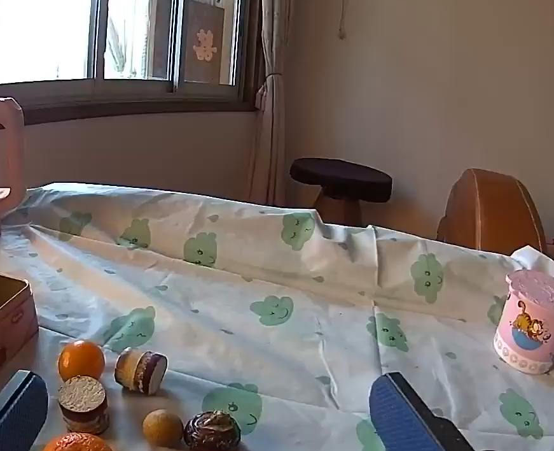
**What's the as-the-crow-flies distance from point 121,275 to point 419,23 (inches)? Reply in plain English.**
96.9 inches

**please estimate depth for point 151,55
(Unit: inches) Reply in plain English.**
68.1 inches.

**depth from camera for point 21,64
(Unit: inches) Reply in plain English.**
44.0 inches.

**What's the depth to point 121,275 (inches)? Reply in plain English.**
Roughly 16.3 inches from the viewpoint.

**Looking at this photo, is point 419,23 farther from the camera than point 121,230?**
Yep.

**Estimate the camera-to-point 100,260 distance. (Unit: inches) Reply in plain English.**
Looks like 17.2 inches.

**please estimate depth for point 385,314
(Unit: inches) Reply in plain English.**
Somewhere near 16.6 inches.

